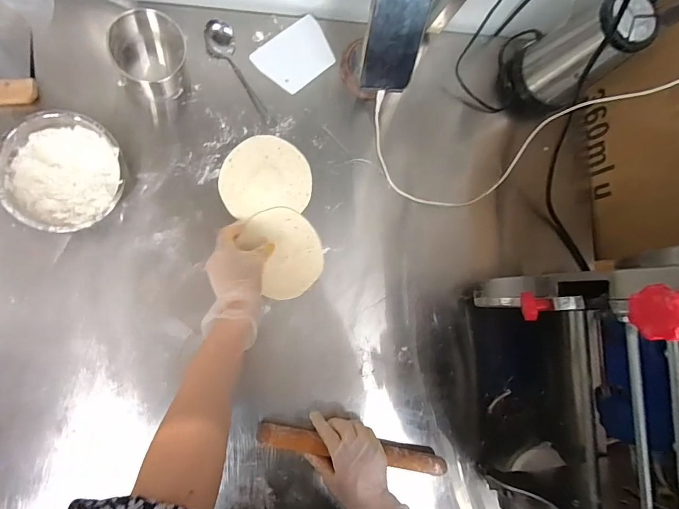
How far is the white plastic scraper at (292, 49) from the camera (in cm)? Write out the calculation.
Edge pixels: (260, 72), (320, 26)
True size across the view ≈ 11.6 cm
Apparent size = √((320 - 260)² + (72 - 26)²) = 76 px
Focal length ≈ 380 px
Distance from the camera = focal length · true size / apparent size = 380 · 11.6 / 76 = 58.0 cm
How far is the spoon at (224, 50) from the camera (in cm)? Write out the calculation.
Edge pixels: (219, 20), (263, 126)
True size across the view ≈ 16.7 cm
Apparent size = √((263 - 219)² + (126 - 20)²) = 115 px
Distance from the camera = focal length · true size / apparent size = 380 · 16.7 / 115 = 55.2 cm
